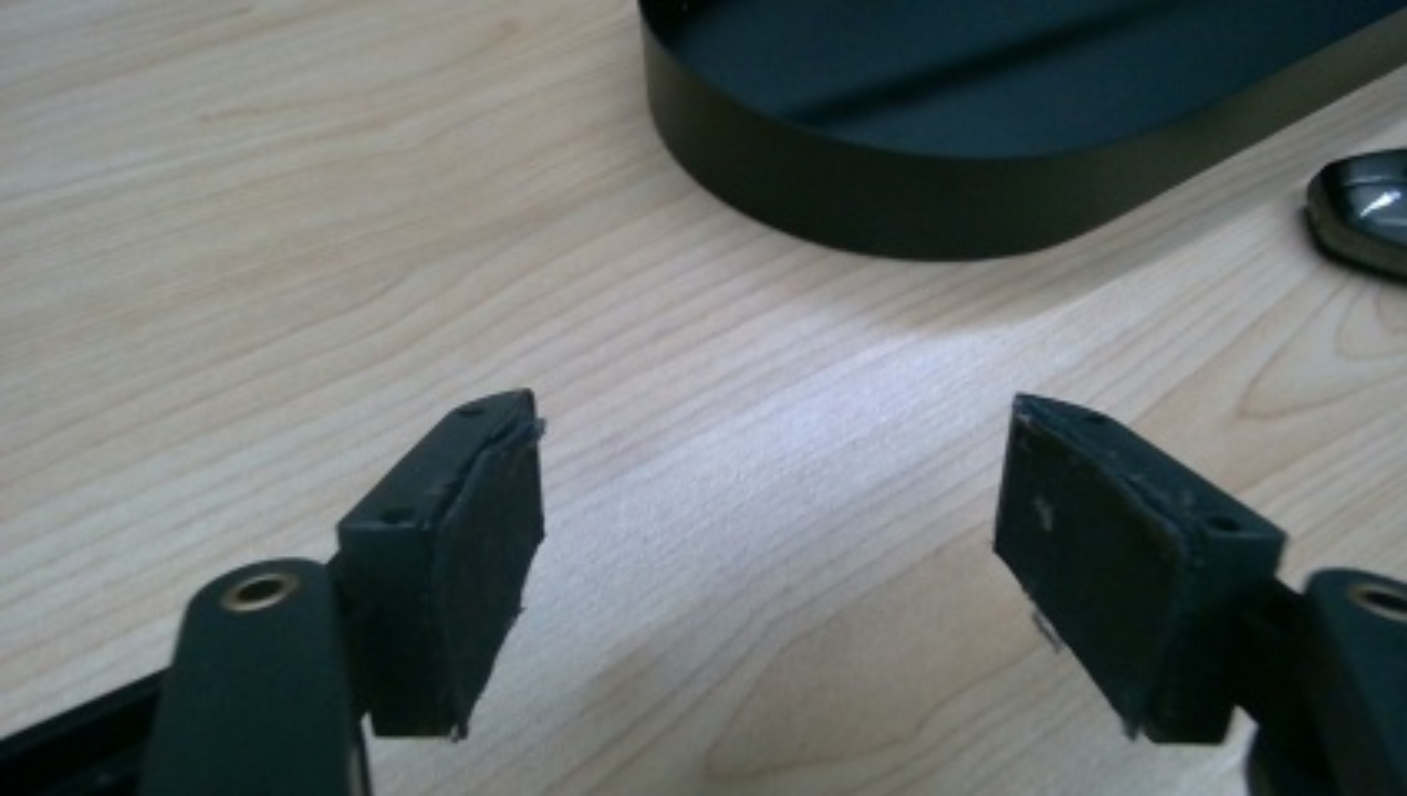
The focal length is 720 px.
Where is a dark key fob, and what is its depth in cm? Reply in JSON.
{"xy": [1362, 184], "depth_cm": 16.4}
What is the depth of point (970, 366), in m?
0.156
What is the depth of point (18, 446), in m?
0.151
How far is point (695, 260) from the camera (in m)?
0.175
